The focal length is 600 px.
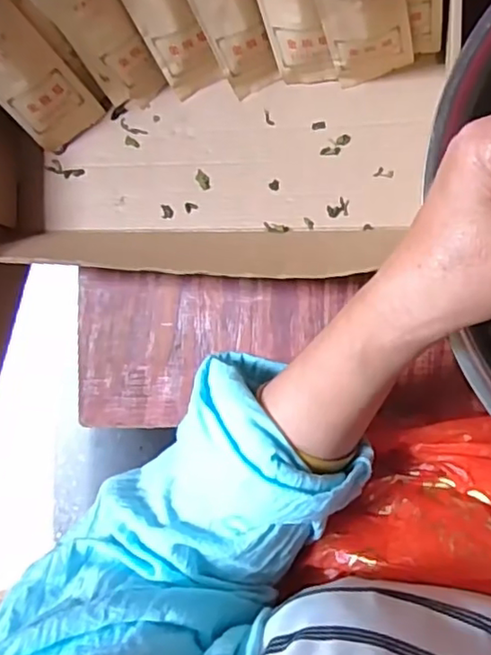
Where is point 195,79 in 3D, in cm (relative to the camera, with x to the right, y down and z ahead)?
(-3.5, -17.5, 42.6)

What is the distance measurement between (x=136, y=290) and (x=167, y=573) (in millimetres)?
202

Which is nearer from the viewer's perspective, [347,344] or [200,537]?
[347,344]

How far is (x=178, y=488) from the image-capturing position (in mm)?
317

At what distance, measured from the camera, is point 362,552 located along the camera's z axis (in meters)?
0.325

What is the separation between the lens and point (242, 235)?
0.415 meters

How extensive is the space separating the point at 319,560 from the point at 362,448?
69 millimetres

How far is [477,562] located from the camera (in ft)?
1.014

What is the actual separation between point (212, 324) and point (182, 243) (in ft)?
0.198

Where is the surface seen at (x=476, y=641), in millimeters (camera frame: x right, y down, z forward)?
(97, 132, 251)

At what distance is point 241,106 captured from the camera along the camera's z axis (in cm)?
42.7

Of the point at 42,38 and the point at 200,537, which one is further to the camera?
the point at 42,38

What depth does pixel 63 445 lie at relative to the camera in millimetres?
1010

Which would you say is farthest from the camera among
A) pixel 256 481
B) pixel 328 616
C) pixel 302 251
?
pixel 302 251

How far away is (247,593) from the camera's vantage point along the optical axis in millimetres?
320

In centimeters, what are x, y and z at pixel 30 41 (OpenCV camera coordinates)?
(-13.5, -18.1, 39.0)

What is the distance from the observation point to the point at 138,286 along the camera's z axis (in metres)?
0.439

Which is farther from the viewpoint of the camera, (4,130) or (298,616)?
(4,130)

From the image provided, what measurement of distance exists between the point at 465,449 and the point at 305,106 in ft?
0.826

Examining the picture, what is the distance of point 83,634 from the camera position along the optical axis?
0.263 m

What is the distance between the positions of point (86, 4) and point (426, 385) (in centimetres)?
31.6

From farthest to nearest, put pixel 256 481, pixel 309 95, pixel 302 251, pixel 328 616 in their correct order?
pixel 309 95
pixel 302 251
pixel 256 481
pixel 328 616

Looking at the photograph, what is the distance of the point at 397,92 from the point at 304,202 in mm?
97
